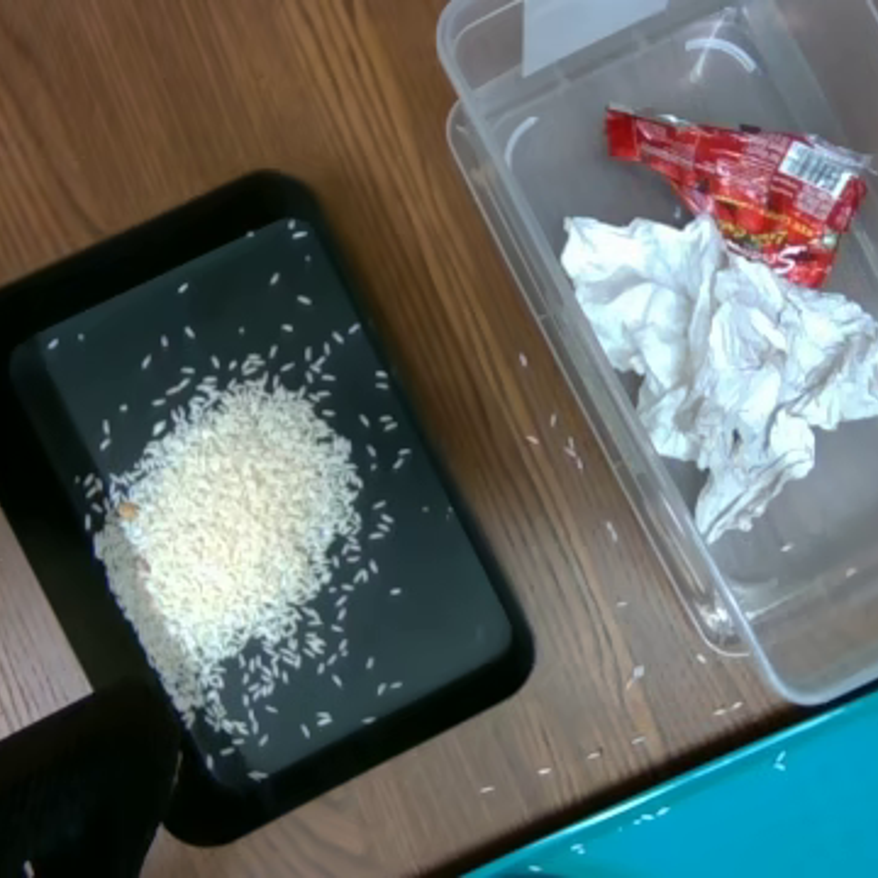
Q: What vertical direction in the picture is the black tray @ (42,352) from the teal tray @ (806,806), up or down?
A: Up
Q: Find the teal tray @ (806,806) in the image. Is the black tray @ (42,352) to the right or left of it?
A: Left
